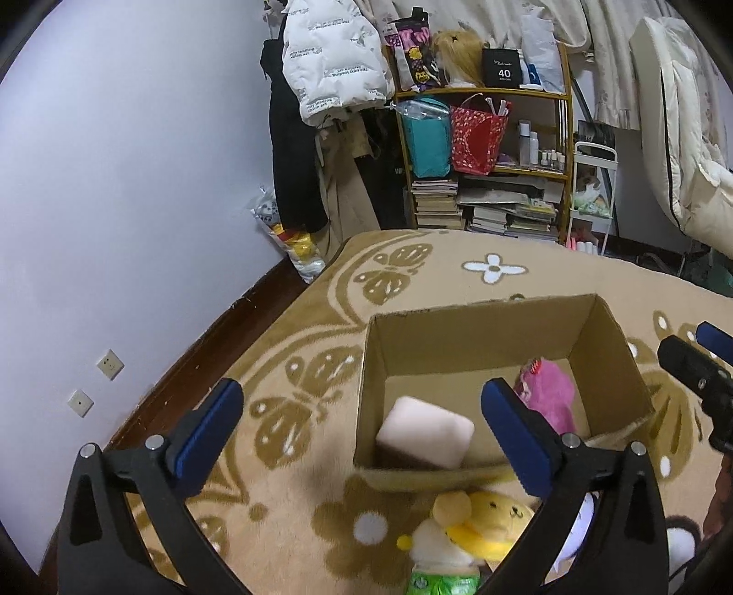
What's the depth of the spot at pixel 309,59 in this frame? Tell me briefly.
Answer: About 608 mm.
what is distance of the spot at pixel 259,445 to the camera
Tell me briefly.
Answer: Approximately 291 mm.
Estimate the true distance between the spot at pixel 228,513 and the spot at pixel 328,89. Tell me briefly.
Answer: Looks like 942 mm.
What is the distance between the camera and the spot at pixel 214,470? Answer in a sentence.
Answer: The spot at pixel 214,470 sits about 266 mm away.
